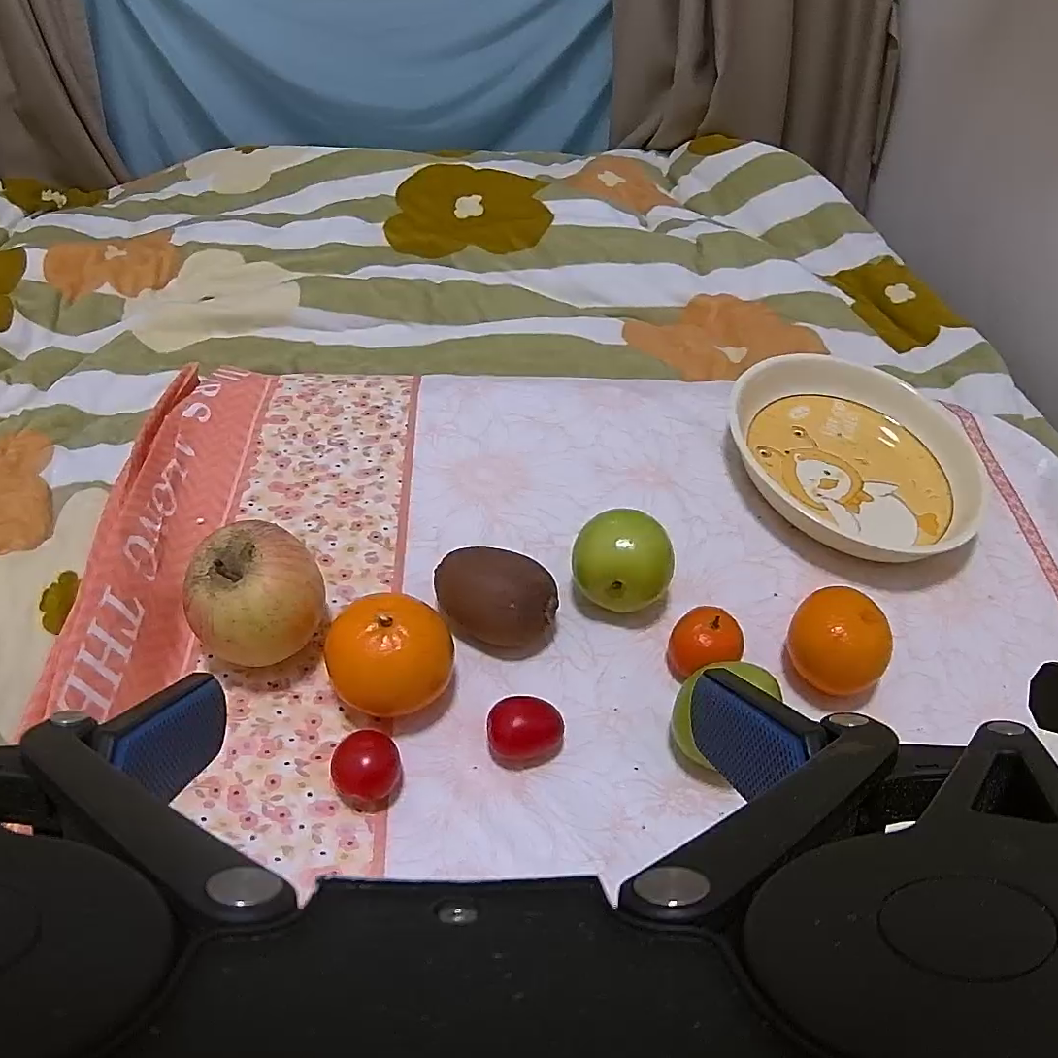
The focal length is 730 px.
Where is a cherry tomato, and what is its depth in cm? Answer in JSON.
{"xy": [365, 762], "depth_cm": 30.7}
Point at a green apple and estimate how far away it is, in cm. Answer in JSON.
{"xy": [624, 560], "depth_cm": 36.1}
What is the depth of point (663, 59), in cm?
117.1
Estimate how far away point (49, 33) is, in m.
1.06
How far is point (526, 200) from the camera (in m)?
1.03
